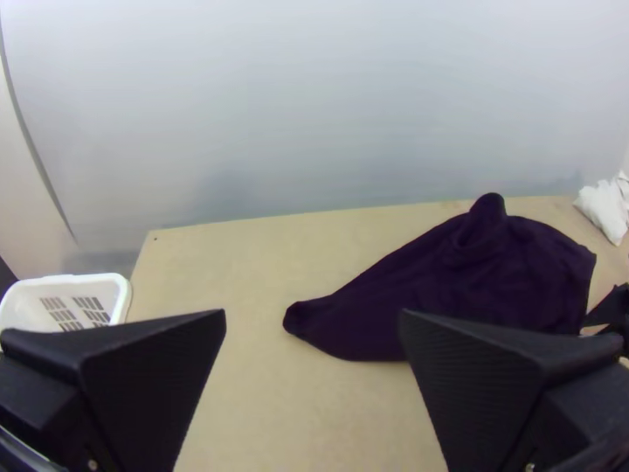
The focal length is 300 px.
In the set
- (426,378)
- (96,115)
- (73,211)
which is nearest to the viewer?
(426,378)

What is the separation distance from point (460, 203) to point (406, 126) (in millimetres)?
193

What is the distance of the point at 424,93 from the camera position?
53.3 cm

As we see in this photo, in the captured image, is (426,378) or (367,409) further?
(367,409)

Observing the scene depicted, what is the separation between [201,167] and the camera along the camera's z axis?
60.0 centimetres

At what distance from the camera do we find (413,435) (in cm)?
25.9

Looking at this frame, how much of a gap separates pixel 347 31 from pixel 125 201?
24.39 inches

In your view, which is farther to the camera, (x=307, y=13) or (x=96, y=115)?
(x=96, y=115)

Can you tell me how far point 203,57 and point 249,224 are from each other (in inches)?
12.86

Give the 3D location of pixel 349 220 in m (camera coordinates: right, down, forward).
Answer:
(0.062, -0.027, 0.528)

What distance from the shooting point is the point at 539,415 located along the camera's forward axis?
0.04 meters

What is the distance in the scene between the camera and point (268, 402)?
299 millimetres

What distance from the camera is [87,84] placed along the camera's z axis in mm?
433

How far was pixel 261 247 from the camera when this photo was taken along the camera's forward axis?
1.600ft

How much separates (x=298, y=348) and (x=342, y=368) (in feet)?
0.20

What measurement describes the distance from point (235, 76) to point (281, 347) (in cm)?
46.4

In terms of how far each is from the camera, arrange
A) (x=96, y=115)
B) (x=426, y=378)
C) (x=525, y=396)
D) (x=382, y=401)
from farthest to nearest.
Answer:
1. (x=96, y=115)
2. (x=382, y=401)
3. (x=426, y=378)
4. (x=525, y=396)

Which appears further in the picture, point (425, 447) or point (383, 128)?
point (383, 128)

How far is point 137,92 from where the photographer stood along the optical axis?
47.2 centimetres

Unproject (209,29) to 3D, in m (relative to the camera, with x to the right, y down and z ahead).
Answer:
(-0.185, -0.368, 0.419)

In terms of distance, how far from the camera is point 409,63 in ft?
1.61

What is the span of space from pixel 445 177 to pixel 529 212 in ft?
0.73

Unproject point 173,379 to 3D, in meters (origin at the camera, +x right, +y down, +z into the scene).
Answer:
(-0.038, 0.039, 0.068)
